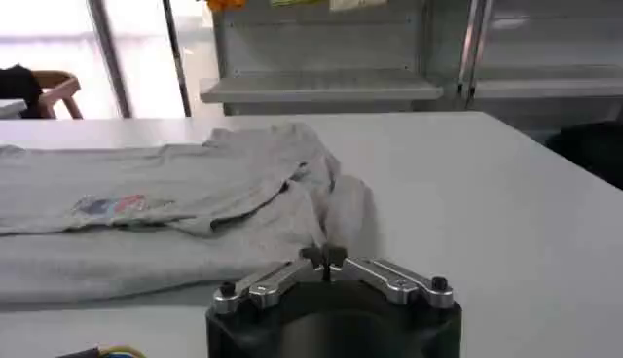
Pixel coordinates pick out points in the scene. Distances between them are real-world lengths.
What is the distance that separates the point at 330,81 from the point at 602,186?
1049mm

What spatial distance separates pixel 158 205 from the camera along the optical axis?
0.356m

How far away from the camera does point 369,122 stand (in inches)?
25.00

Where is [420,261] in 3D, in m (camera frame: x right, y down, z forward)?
(0.090, 0.065, 0.277)

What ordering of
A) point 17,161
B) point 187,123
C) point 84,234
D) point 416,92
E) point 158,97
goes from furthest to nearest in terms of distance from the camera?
point 158,97, point 416,92, point 187,123, point 17,161, point 84,234

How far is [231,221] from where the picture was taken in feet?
1.058

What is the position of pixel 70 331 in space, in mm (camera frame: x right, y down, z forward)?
(-172, 102, 224)

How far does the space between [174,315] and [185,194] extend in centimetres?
18.1

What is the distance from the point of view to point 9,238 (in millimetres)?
303

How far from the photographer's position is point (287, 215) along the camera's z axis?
0.318m

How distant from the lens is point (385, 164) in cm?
45.4

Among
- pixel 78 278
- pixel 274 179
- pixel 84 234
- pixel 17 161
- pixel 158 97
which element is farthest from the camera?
pixel 158 97

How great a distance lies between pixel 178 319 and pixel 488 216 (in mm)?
304

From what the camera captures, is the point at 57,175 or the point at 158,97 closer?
the point at 57,175

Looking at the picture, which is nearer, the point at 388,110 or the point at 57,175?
the point at 57,175

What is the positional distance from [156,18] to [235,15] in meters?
0.529

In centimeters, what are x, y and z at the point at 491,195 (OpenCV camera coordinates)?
(20.5, 1.1, 37.3)

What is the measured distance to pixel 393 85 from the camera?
123.2 centimetres

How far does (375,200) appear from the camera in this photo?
1.210ft

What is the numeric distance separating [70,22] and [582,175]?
2266 mm

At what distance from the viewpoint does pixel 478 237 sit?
30.3 cm

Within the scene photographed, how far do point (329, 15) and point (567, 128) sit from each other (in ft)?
3.823

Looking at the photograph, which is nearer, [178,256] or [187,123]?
[178,256]
